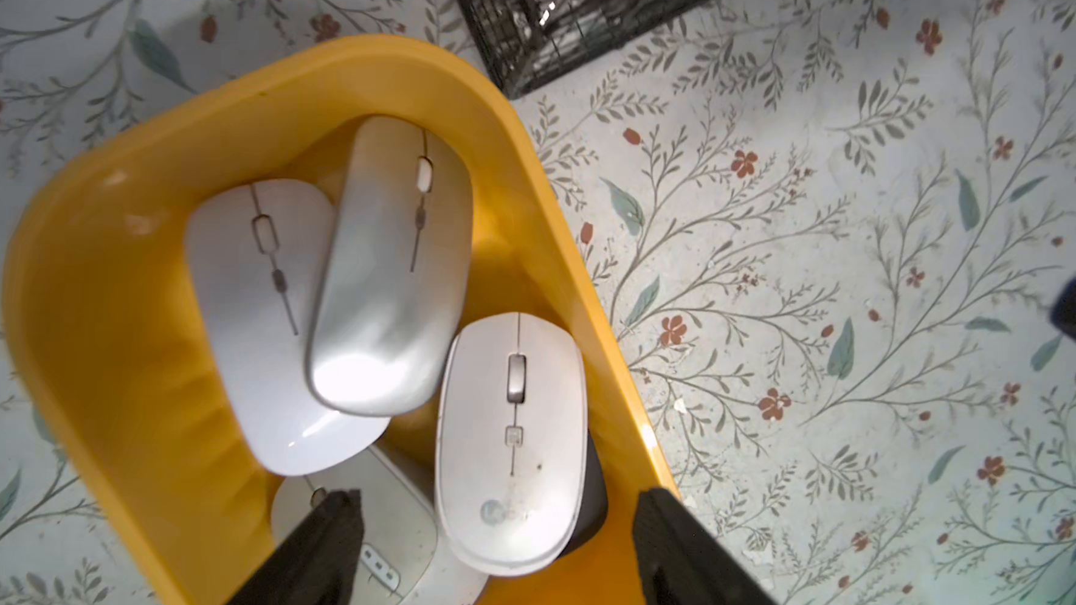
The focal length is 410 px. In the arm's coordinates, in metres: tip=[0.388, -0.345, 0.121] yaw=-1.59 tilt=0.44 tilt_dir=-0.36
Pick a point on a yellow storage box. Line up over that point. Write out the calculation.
Yellow storage box: pixel (97, 304)
Spot straight below the gripper: (466, 413)
Offset right in the picture ≈ -0.126 m
Offset up in the picture ≈ 0.042 m
Picture right, in the arm's axes = (cos(yaw), sin(yaw)) = (cos(-1.59), sin(-1.59)) = (-0.019, -1.000)
Picture up, in the arm's axes = (-sin(yaw), cos(yaw)) = (1.000, -0.019)
Move = offset right * picture right + offset up * picture up = -0.126 * (-0.019, -1.000) + 0.042 * (1.000, -0.019) = (0.044, 0.125) m
Target = tip + move = (0.388, -0.345) + (0.044, 0.125) = (0.432, -0.220) m
Length of the move = sqrt(0.044^2 + 0.125^2) = 0.133 m
Lined up to begin with (within 0.02 m)? 0.133 >= 0.02, so no
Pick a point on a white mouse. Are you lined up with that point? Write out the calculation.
White mouse: pixel (512, 436)
Spot straight below the gripper: (466, 413)
Offset right in the picture ≈ 0.016 m
Offset up in the picture ≈ -0.007 m
Picture right, in the arm's axes = (cos(yaw), sin(yaw)) = (cos(-1.59), sin(-1.59)) = (-0.019, -1.000)
Picture up, in the arm's axes = (-sin(yaw), cos(yaw)) = (1.000, -0.019)
Move = offset right * picture right + offset up * picture up = 0.016 * (-0.019, -1.000) + (-0.007) * (1.000, -0.019) = (-0.007, -0.016) m
Target = tip + move = (0.388, -0.345) + (-0.007, -0.016) = (0.381, -0.361) m
Length of the move = sqrt((-0.007)^2 + (-0.016)^2) = 0.017 m
Lined up (within 0.02 m)? 0.017 < 0.02, so yes
